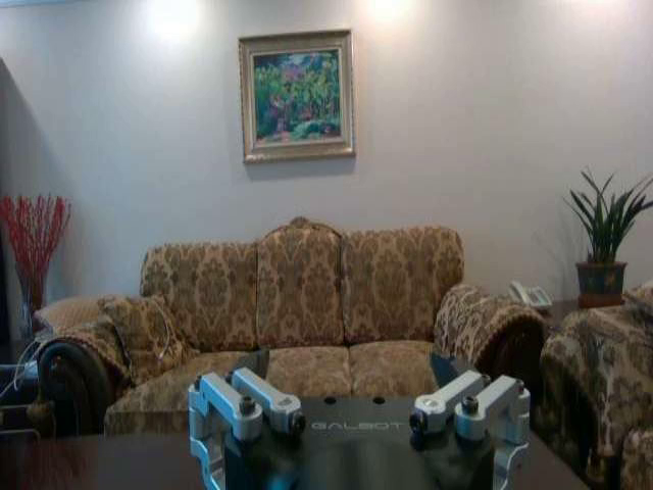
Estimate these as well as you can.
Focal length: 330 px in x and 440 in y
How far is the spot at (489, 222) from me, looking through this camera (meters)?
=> Its depth is about 2.31 meters.
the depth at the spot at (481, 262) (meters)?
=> I'd say 2.31 meters.
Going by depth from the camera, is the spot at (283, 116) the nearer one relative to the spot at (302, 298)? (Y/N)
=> N
